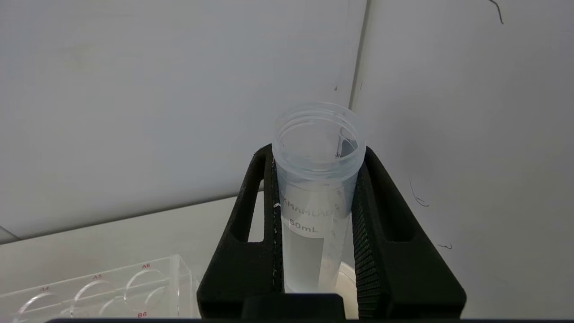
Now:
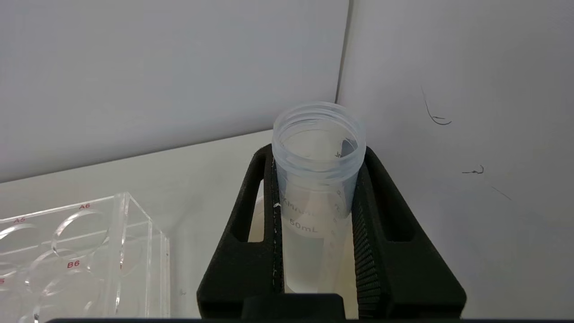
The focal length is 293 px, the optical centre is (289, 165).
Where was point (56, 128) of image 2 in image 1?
[110, 189]
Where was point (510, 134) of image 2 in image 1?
[466, 226]
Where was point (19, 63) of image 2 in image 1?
[93, 147]
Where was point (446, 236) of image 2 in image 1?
hidden
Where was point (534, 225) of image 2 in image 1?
[485, 293]
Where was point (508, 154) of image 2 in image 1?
[466, 239]
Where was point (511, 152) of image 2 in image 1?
[468, 238]
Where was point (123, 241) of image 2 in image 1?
[178, 296]
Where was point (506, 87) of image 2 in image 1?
[462, 194]
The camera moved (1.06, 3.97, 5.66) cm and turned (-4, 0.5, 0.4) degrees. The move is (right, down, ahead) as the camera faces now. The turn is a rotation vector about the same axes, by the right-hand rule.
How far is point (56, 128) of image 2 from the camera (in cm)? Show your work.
Match in image 1: (110, 189)
Lens distortion: small
Without the rotation = (110, 189) rotated by (4, -0.5, -0.4) degrees = (107, 170)
Shift in x = 107 − 56 = 51 px
Pixels from centre = 107 − 289 = -182 px
Depth = (focal length × move right − pixels from centre × move ahead) / shift = (293 × 1.06 − (-182) × 5.66) / 51 = (310.58 − (-1030.12)) / 51 = 1340.7 / 51 = 26.3 cm
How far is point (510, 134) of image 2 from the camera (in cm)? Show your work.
Match in image 1: (466, 226)
Lens distortion: small
Without the rotation = (466, 226) rotated by (4, -0.5, -0.4) degrees = (461, 203)
Shift in y = 203 − 134 = 69 px
Pixels from centre = 203 − 165 = 38 px
Depth = (focal length × move down − pixels from centre × move ahead) / shift = (293 × 3.97 − 38 × 5.66) / 69 = (1163.21 − 215.08) / 69 = 948.13 / 69 = 13.7 cm
